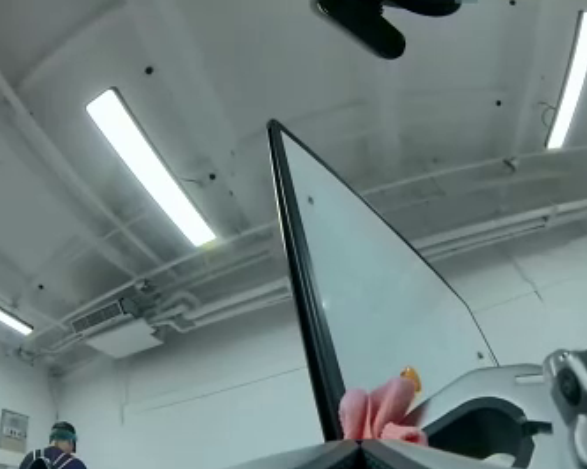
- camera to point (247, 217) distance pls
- roughly 286.4 centimetres
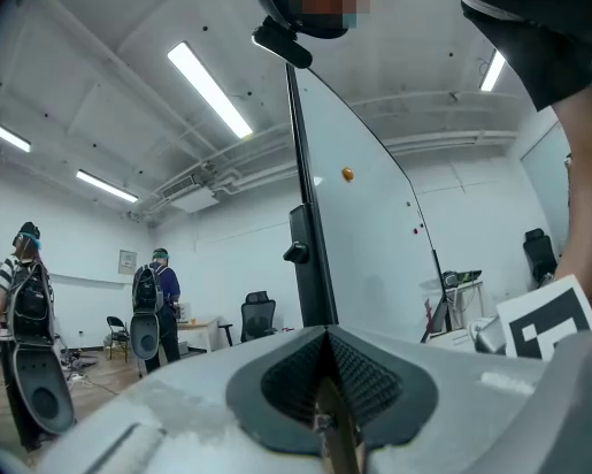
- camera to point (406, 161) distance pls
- roughly 227.5 centimetres
